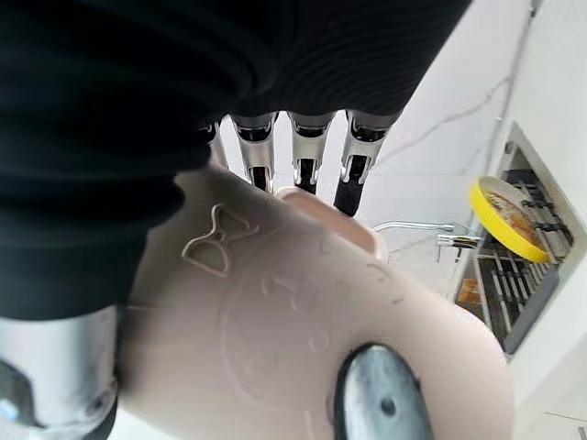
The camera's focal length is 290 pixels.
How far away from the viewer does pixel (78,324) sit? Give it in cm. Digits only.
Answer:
5.9
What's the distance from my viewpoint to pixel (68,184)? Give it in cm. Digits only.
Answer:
4.7
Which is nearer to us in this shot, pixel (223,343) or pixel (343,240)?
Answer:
pixel (223,343)
